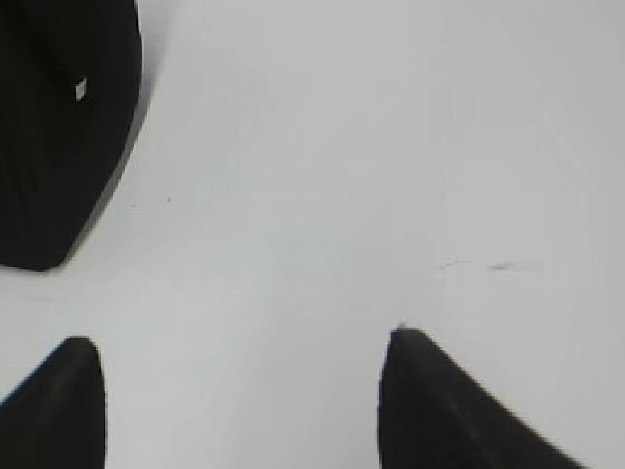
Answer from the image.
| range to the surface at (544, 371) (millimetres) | 381 |
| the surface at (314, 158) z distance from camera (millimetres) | 439 |
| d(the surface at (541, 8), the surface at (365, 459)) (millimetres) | 350 |
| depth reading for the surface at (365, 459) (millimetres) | 344 |
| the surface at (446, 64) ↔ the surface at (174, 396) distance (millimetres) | 282 |
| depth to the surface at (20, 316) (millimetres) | 361 |
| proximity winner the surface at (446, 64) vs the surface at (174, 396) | surface at (174, 396) |
